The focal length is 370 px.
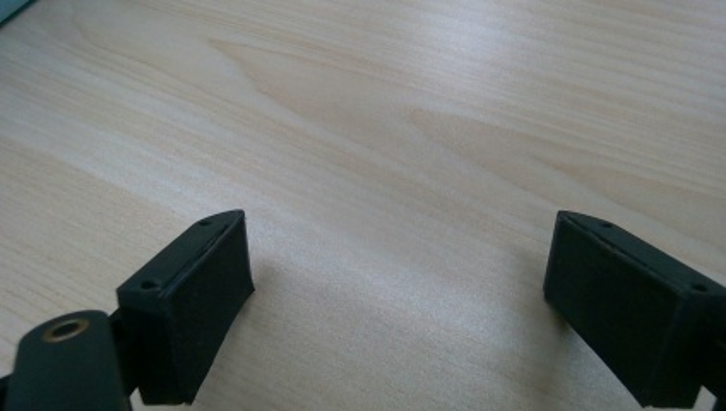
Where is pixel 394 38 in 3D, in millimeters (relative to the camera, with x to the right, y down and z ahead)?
(13, -67, 150)

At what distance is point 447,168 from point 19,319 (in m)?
0.128

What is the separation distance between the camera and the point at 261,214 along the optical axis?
0.113 m

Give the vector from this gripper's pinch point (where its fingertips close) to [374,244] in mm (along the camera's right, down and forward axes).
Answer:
(-5, 5, -4)

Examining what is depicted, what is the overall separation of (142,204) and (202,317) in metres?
0.063

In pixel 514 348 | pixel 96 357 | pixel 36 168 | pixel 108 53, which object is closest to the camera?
pixel 96 357

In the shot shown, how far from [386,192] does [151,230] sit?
0.071 metres

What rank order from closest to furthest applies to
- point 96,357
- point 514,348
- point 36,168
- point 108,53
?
point 96,357 → point 514,348 → point 36,168 → point 108,53

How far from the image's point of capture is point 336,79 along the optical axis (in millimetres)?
139

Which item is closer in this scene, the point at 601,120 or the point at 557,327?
the point at 557,327

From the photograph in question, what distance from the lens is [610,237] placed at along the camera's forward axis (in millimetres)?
72

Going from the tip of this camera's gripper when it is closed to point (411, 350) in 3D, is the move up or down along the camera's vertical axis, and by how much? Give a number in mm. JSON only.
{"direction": "down", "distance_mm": 30}

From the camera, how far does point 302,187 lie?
0.385ft

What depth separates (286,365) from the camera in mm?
93

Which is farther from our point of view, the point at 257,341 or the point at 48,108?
the point at 48,108

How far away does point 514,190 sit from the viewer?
4.59 inches

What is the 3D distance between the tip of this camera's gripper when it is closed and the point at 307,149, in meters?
0.039

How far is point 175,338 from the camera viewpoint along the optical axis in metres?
0.061

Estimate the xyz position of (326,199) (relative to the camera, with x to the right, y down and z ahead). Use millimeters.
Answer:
(-11, -2, 115)

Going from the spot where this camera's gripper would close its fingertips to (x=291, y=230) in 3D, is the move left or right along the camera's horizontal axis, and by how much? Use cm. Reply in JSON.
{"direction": "left", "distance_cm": 3.0}

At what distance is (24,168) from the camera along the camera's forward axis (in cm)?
12.1

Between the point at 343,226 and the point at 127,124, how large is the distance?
8.6cm

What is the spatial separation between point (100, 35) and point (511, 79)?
0.165 metres

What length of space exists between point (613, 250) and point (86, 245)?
0.133m

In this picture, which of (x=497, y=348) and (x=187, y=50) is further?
(x=187, y=50)

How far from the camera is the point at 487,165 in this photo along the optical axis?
121 mm

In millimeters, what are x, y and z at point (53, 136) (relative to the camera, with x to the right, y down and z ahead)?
(-106, -24, 127)
